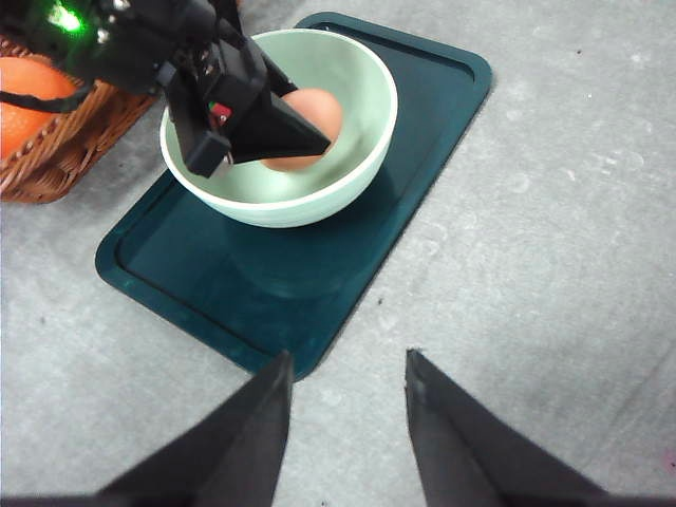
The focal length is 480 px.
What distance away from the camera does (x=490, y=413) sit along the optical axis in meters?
0.091

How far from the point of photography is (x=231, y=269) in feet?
0.954

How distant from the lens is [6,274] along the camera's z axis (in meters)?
0.312

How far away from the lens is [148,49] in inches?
7.92

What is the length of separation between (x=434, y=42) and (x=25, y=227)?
1.042 ft

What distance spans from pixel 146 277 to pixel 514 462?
0.267m

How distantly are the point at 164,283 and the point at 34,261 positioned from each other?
0.097 metres

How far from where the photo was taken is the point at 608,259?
0.889ft

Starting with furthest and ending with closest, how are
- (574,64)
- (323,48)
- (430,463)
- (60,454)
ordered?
(574,64), (323,48), (60,454), (430,463)

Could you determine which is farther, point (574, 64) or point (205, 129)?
point (574, 64)

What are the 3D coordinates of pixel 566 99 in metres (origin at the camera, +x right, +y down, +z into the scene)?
(0.149, -0.104, 0.327)

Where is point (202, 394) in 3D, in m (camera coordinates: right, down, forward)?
(-0.079, 0.077, 0.261)

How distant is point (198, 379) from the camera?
265mm

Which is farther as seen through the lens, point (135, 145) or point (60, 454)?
point (135, 145)

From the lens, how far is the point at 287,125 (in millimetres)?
243

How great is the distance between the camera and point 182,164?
10.13 inches

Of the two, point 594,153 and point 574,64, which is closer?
point 594,153

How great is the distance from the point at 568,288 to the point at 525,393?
0.065 metres

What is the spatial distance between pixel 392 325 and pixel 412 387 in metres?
0.160

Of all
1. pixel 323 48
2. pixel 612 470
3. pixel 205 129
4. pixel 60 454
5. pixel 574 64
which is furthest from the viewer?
pixel 574 64

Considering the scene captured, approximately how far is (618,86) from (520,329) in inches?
7.60

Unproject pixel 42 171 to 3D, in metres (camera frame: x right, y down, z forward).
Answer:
(-0.192, -0.051, 0.303)

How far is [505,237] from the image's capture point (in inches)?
11.20
